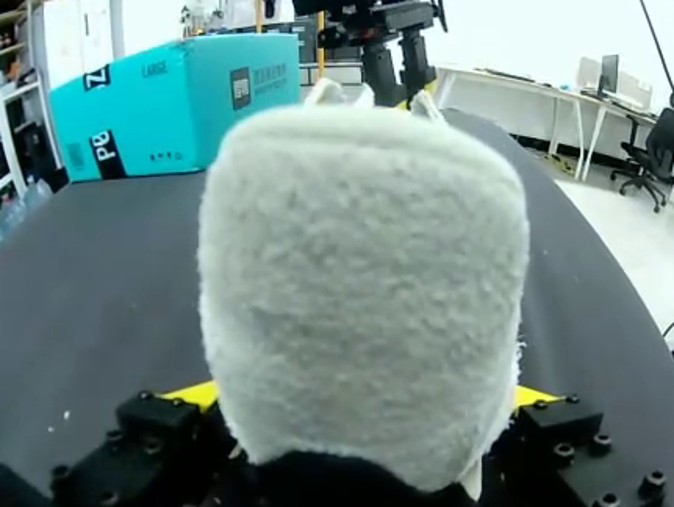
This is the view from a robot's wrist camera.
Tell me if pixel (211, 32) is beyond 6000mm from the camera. Nope
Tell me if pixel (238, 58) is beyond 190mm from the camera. Yep
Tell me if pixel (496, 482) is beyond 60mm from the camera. Yep
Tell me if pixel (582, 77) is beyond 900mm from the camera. Yep
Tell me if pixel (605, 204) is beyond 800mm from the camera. Yep
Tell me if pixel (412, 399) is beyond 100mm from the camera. Nope
